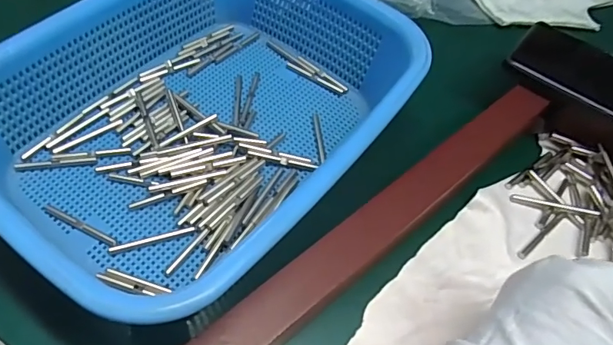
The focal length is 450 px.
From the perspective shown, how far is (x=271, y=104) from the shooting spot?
1.186 feet

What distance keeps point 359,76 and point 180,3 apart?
0.156 metres

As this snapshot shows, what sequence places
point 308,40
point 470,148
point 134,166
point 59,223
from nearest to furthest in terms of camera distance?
1. point 59,223
2. point 134,166
3. point 470,148
4. point 308,40

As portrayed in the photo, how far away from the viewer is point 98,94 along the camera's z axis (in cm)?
32.8

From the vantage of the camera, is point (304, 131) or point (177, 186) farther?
point (304, 131)

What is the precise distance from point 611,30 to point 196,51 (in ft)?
1.788

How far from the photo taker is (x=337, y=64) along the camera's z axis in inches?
15.12

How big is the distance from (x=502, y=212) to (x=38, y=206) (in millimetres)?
313

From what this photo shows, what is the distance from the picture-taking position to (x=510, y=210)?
342mm

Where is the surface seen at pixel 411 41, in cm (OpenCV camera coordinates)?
(6.9, -8.9, 32.5)

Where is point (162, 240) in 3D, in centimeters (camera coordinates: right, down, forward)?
(-9.2, 4.3, 27.7)

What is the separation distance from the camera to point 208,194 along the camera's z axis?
29.7cm

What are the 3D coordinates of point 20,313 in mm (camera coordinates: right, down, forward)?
(-162, 80, 235)

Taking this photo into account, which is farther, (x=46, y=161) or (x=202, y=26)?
(x=202, y=26)

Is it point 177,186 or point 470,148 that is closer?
point 177,186

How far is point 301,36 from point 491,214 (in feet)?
0.660

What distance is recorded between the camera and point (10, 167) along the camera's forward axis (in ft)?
0.917

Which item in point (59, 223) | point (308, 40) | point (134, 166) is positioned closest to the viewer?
point (59, 223)

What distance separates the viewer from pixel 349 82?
0.384 m

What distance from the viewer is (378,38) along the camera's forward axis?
35.0 centimetres

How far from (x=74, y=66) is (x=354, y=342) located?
0.258 meters

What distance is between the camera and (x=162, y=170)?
29.9 centimetres

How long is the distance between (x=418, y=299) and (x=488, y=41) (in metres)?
0.300
